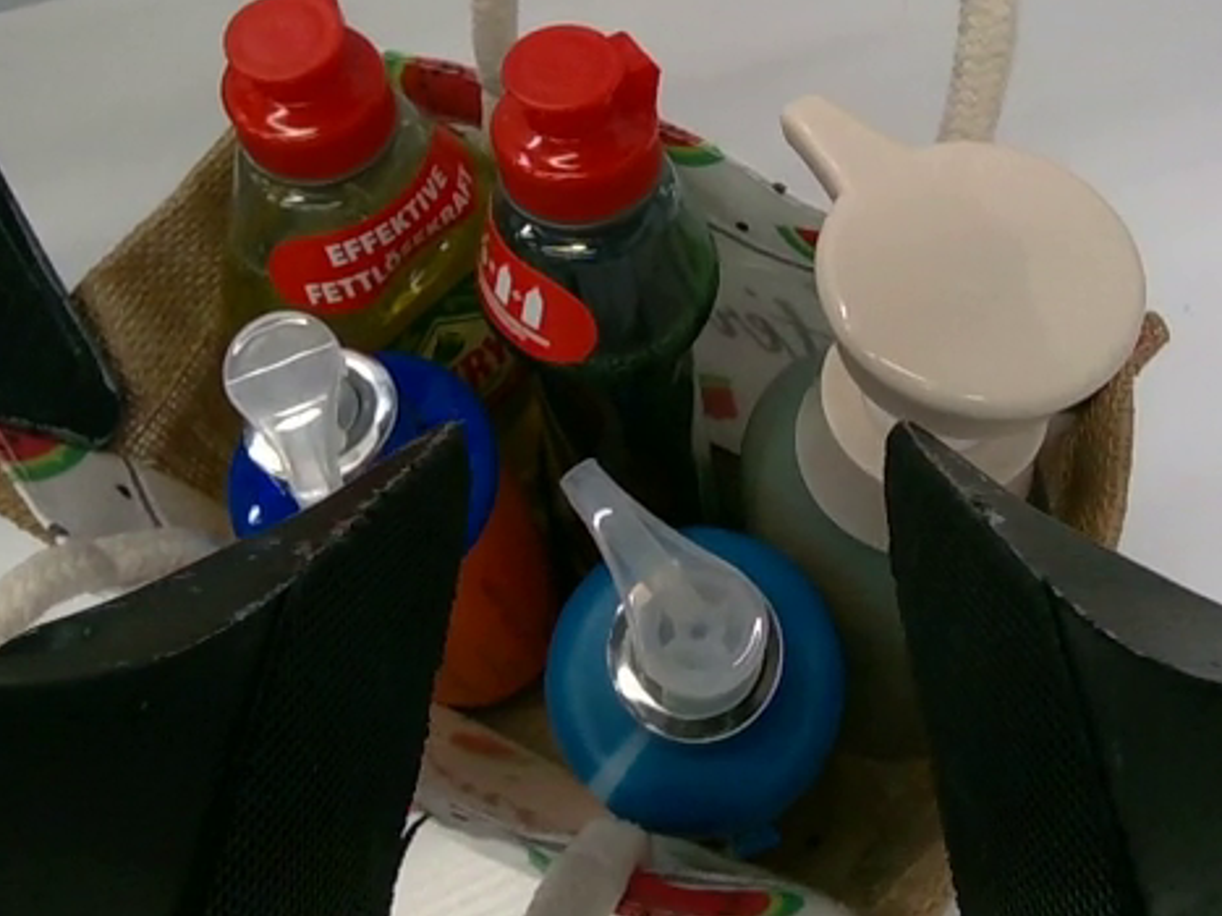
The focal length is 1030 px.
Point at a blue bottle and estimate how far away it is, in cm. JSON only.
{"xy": [694, 668], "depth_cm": 15.3}
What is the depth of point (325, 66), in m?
0.183
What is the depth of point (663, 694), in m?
0.158
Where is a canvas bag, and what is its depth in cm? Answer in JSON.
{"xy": [864, 841], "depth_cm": 28.9}
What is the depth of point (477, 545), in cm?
22.1
